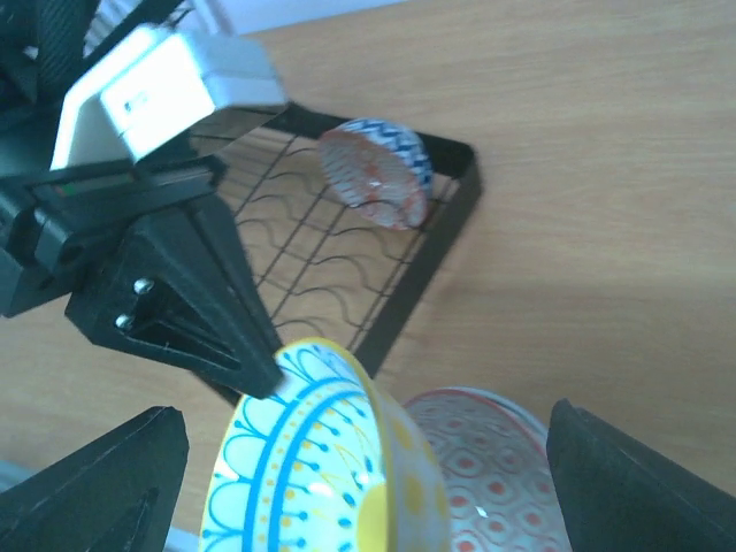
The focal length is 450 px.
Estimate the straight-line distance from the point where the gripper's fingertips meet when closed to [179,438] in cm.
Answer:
3.9

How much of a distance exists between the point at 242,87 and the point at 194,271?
0.066m

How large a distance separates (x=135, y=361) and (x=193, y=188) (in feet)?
1.258

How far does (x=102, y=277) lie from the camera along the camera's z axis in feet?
0.540

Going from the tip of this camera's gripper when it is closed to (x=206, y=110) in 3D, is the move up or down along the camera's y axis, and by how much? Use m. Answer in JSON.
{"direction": "up", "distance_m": 0.079}

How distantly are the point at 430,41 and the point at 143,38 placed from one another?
1.737 ft

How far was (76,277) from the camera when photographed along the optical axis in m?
0.164

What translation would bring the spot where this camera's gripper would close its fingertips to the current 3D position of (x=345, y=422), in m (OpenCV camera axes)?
(-0.008, 0.024, 0.080)

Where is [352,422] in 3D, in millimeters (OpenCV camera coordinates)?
(-5, 58, 174)

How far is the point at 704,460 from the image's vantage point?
0.932 ft

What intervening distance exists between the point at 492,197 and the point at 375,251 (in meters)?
0.124

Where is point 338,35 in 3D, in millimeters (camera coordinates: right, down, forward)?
(-38, -348, 659)

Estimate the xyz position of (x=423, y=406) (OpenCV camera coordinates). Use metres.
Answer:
(0.033, 0.075, 0.253)

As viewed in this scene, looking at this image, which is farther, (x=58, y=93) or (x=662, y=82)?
(x=662, y=82)

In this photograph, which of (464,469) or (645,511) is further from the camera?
(464,469)

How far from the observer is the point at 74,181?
0.144m

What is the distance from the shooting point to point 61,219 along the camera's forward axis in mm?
132

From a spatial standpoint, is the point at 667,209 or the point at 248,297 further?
the point at 667,209

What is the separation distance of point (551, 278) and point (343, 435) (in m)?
0.264

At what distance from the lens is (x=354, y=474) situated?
177 mm

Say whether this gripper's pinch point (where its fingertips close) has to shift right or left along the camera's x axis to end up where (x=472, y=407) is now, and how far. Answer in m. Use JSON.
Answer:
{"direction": "right", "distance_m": 0.057}

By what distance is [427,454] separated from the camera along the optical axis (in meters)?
0.133

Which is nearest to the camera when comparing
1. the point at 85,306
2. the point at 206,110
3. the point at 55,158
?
the point at 206,110

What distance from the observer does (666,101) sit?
41.8 centimetres

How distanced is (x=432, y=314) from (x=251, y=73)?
11.52 inches

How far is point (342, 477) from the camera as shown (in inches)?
7.09

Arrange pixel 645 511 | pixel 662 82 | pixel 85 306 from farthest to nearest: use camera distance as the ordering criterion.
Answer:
pixel 662 82 → pixel 85 306 → pixel 645 511
